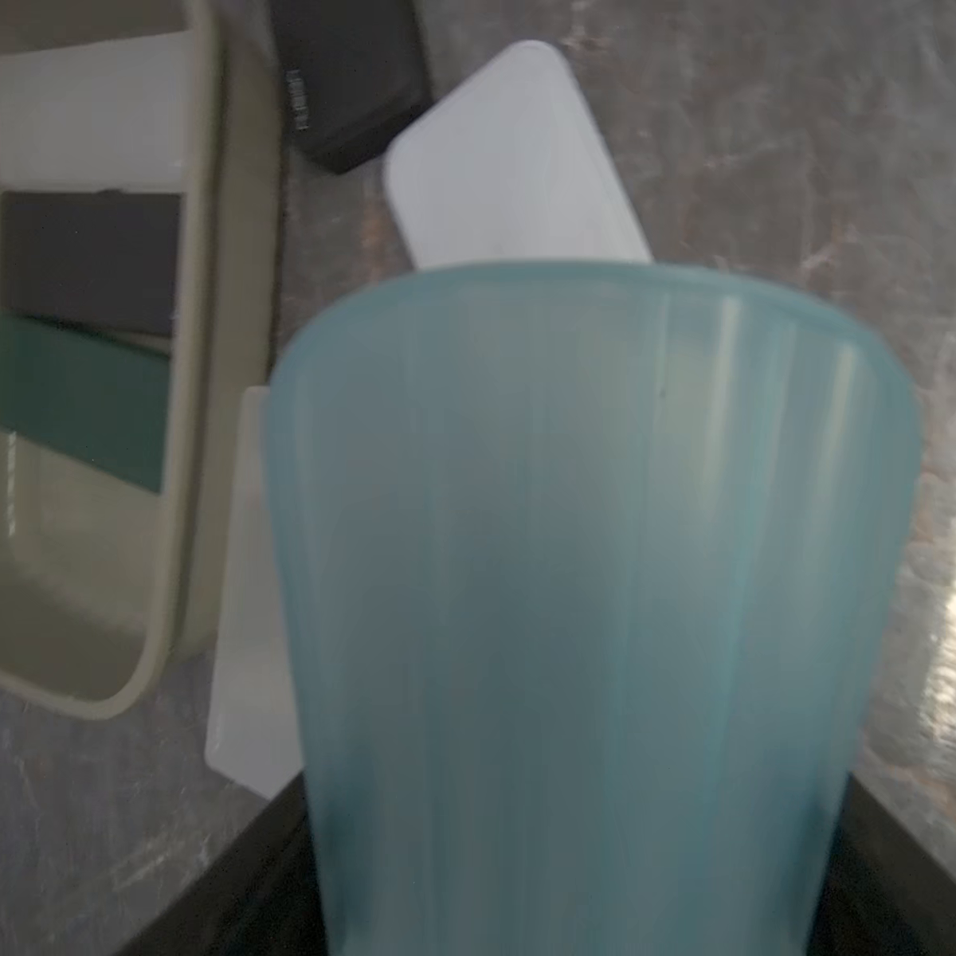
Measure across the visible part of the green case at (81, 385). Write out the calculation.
Real span ≈ 7.2 cm
Edges: (61, 453), (98, 333)
Span in the image = √((98 - 61)² + (453 - 333)²) = 126 px
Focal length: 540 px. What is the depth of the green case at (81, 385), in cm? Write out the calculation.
Distance from the camera = focal length · real span / span in the image = 540 · 7.2 / 126 = 30.9 cm
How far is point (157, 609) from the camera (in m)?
0.24
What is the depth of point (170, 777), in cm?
34.2
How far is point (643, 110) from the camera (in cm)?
22.2
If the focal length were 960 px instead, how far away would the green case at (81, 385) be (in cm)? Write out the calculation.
Distance from the camera = focal length · real span / span in the image = 960 · 7.2 / 126 = 54.9 cm
